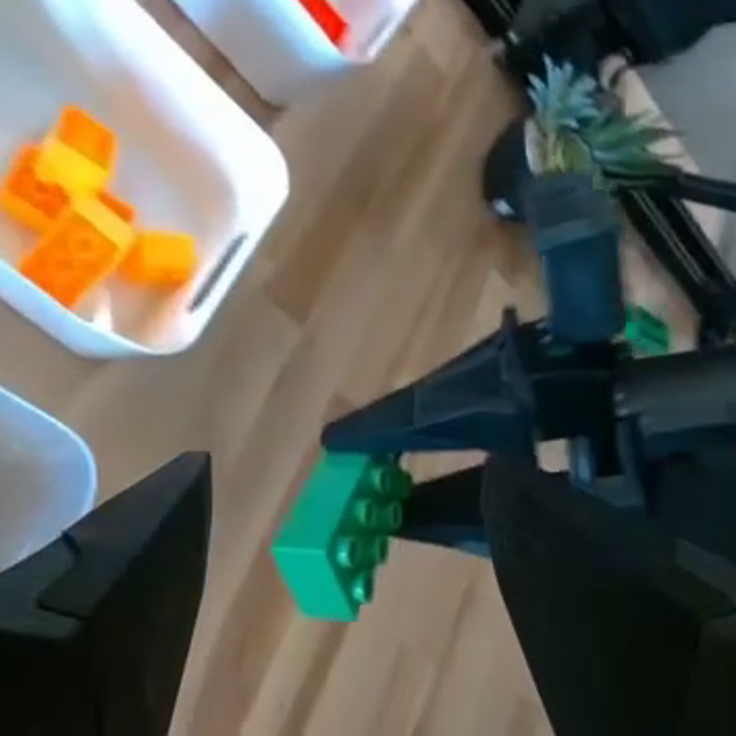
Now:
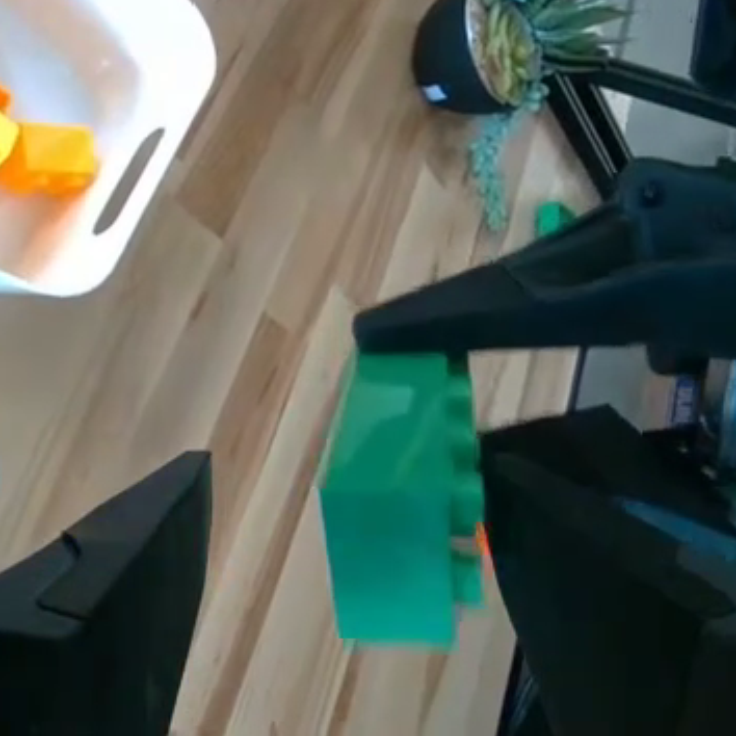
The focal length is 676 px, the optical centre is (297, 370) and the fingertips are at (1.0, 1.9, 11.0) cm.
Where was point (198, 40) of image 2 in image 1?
[274, 165]
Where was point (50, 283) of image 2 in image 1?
[153, 345]
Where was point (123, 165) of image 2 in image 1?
[213, 261]
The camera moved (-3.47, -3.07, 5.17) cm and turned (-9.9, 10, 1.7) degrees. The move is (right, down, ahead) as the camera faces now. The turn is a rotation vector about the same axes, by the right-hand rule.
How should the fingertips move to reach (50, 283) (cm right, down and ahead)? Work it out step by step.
In image 1: (153, 345)
Lens distortion: small
With the camera's turn undone = (153, 345) rotated by (9.9, -10, -1.7) degrees = (16, 228)
Disparity in y = 228 − 283 = -55 px
Pixels from centre = 228 − 370 = -142 px
Depth = (focal length × move down − pixels from centre × move ahead) / disparity = (676 × (-3.07) − (-142) × 5.17) / (-55) = (-2075.32 − (-734.14)) / (-55) = -1341.18 / (-55) = 24.4 cm
Right of the camera = (x − centre x) × depth / focal length = (50 − 297) × 24.4 / 676 = -8.9 cm
Down from the camera = (y − centre y) × depth / focal length = (283 − 370) × 24.4 / 676 = -3.1 cm
Offset = (right, down, depth) − fingertips = (-8.9, -3.1, 24.4) − (1.0, 1.9, 11.0) = (-9.9, -5.0, 13.4) cm
Between the fingers? no
